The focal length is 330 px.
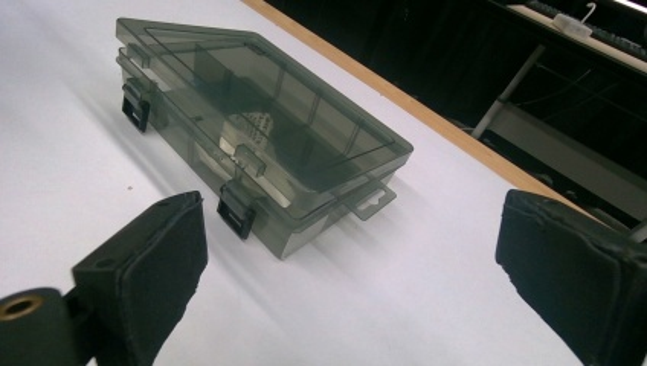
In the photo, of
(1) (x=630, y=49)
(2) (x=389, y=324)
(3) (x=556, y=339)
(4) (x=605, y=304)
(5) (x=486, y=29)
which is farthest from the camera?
(5) (x=486, y=29)

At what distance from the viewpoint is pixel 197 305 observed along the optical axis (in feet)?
0.56

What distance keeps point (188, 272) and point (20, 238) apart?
147mm

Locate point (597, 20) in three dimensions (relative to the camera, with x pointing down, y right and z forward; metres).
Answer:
(-0.673, 1.136, 1.365)

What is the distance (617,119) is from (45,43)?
192.9 centimetres

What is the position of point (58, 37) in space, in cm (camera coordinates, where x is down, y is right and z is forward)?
(-13.3, -24.1, 30.0)

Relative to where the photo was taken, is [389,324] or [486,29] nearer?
[389,324]

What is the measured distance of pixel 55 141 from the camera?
21.6cm

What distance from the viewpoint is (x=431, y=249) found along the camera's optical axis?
25.4cm

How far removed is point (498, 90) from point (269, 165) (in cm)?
203.4

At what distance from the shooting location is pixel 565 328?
2.81 inches

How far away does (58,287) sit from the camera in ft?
0.52

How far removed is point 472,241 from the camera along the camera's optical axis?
27.6 centimetres

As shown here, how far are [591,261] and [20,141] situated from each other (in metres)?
0.28

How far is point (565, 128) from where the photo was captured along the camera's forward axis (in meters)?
1.58

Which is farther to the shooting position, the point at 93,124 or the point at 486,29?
the point at 486,29

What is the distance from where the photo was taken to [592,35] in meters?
0.99
